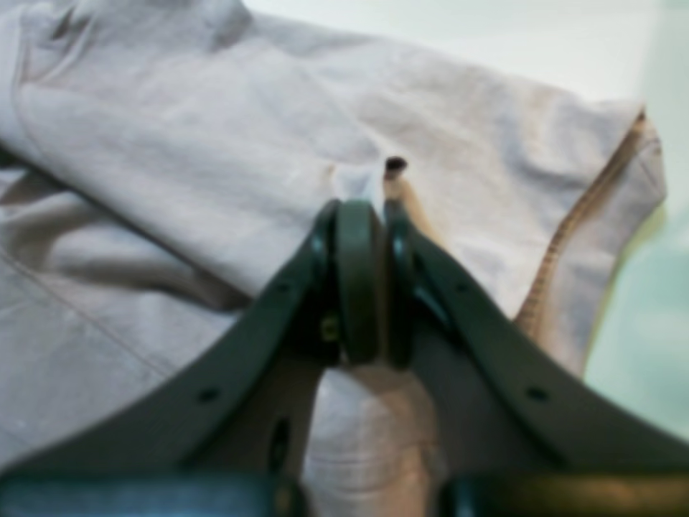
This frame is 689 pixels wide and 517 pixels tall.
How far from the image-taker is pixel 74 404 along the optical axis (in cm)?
13.0

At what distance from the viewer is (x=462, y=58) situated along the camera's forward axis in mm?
142

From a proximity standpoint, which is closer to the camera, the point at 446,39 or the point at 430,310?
the point at 430,310

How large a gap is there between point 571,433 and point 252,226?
10.6 centimetres

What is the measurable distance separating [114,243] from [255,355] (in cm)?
9.3

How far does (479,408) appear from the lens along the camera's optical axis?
0.210 ft

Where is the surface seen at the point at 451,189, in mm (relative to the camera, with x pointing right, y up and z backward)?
(38, 24, -136)

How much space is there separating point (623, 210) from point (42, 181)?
20.1 centimetres

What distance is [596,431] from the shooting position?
48mm

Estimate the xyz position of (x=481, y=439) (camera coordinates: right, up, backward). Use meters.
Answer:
(0.023, -0.031, -0.065)

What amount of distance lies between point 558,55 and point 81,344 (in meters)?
0.21

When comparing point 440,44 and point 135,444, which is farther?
point 440,44

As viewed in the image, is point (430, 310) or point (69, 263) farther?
point (69, 263)

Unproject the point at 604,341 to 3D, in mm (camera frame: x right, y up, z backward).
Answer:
(102, -33, -146)

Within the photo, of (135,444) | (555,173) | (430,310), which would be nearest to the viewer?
(135,444)

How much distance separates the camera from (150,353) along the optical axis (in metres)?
0.13

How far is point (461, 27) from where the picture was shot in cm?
15.9

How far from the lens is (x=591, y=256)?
130 mm

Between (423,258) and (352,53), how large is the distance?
0.10 meters

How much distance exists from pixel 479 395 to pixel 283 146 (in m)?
0.11

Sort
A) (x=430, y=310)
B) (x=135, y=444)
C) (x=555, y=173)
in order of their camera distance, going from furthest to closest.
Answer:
(x=555, y=173)
(x=430, y=310)
(x=135, y=444)

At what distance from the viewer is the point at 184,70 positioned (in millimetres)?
146

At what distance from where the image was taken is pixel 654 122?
6.04 inches
